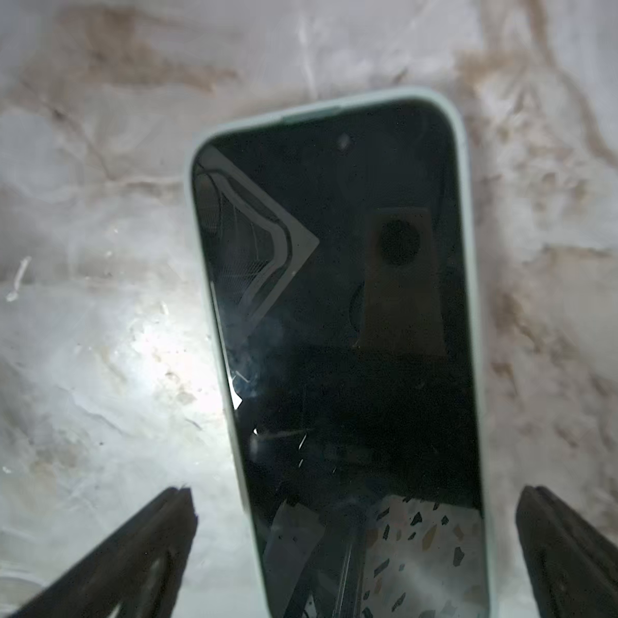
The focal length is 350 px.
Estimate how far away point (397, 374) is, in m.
0.10
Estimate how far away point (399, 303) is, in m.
0.09
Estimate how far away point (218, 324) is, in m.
0.11
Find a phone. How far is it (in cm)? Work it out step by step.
Pixel: (336, 321)
Edges: (218, 374), (479, 351)
Span in the image = √((479 - 218)² + (374 - 351)²) = 262 px
Real span ≈ 7.9 cm
Distance from the camera = focal length × real span / span in the image = 350 × 7.9 / 262 = 10.6 cm
